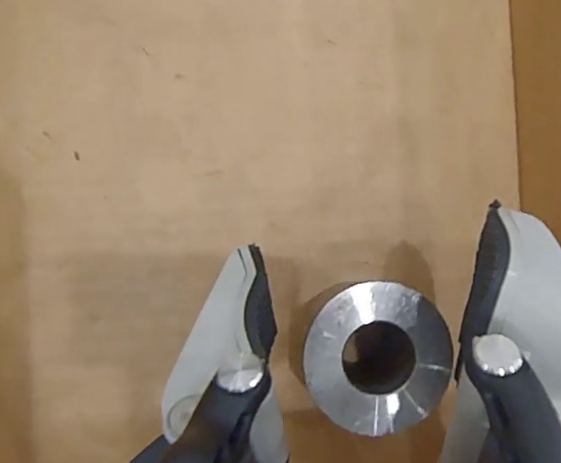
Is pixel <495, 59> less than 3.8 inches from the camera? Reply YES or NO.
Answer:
NO
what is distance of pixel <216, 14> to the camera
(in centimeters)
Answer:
17.6 centimeters
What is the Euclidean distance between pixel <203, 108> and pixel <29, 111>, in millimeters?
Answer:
54 millimeters
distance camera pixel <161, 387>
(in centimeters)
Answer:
17.0 centimeters
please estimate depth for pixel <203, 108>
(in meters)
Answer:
0.175 meters
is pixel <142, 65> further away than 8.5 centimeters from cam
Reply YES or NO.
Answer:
YES
